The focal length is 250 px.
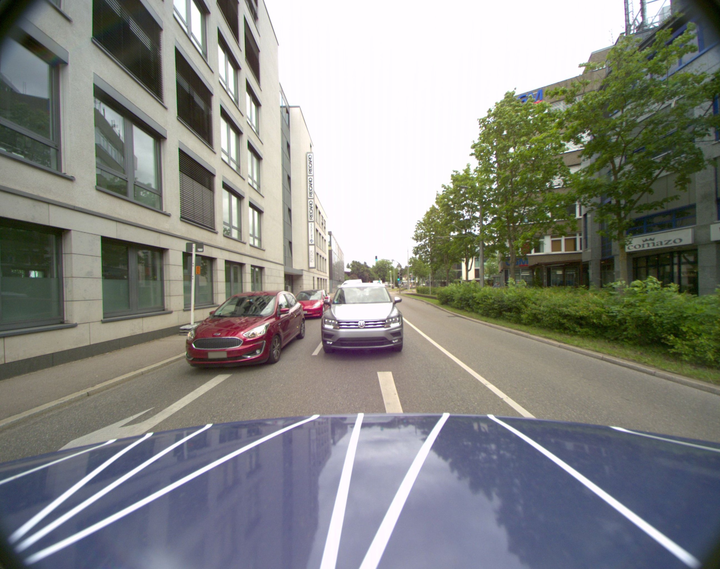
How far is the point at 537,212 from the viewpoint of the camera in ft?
58.7

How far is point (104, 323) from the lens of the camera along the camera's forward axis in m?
6.21

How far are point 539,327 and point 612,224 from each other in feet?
21.7

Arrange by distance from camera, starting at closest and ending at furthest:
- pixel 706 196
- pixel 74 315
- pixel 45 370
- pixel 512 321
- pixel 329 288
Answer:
pixel 45 370 → pixel 74 315 → pixel 512 321 → pixel 706 196 → pixel 329 288

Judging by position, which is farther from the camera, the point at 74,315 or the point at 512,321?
the point at 512,321

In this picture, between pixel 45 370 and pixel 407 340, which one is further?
pixel 407 340

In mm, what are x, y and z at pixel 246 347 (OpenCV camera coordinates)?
(-2078, 1091, 4565)

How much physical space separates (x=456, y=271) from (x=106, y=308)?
6303 cm

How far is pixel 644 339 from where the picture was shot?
16.9 feet

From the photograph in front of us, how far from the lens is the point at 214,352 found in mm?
4496

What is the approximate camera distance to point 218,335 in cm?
474

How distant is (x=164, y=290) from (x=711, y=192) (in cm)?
2212

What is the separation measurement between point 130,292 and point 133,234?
1.59 m

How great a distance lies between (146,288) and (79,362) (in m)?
3.14

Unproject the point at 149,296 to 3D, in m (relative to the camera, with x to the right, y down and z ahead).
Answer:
(-6.80, 0.28, 8.13)

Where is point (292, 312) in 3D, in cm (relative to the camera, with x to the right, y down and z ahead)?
(-191, 71, 700)

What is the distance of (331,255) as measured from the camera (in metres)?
54.7

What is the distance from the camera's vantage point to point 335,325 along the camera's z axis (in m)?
5.14

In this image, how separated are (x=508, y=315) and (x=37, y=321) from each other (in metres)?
12.9

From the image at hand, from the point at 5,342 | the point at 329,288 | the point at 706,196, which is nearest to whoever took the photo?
the point at 5,342

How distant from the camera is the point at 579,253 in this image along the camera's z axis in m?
24.6

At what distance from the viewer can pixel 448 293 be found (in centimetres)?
1679

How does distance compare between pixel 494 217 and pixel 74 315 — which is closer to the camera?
pixel 74 315
